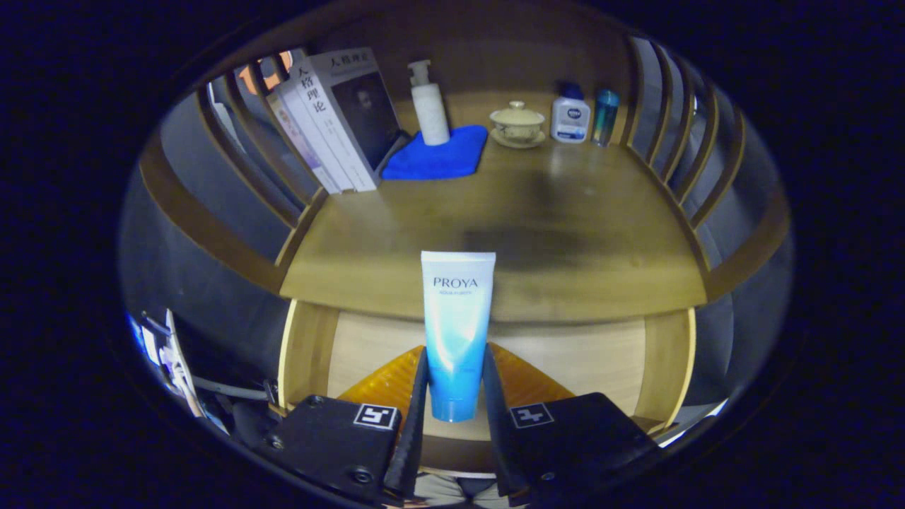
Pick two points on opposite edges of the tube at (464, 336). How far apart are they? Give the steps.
Real size ≈ 3.3 cm
Edge pixels: (426, 336), (486, 336)
Apparent size = 486 − 426 = 60 px
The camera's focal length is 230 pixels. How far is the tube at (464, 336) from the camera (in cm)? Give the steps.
Depth = focal length × real size ÷ apparent size = 230 × 3.3 ÷ 60 = 12.7 cm
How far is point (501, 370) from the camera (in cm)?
10.0
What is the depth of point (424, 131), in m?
0.310
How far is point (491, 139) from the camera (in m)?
0.337
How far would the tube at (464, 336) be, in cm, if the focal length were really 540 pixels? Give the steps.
Depth = focal length × real size ÷ apparent size = 540 × 3.3 ÷ 60 = 29.7 cm
